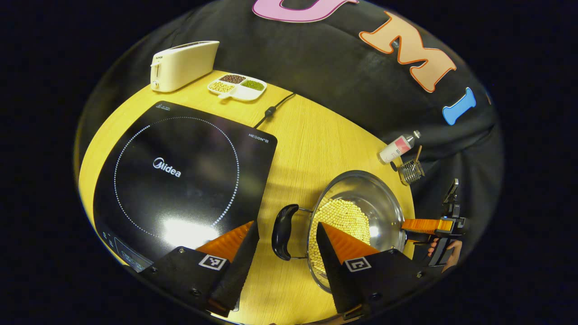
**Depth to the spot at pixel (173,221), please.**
About 10.5 cm

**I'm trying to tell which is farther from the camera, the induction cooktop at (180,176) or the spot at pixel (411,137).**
The spot at pixel (411,137)

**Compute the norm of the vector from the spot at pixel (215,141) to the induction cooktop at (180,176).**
About 7.4 cm

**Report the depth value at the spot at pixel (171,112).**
About 16.6 cm

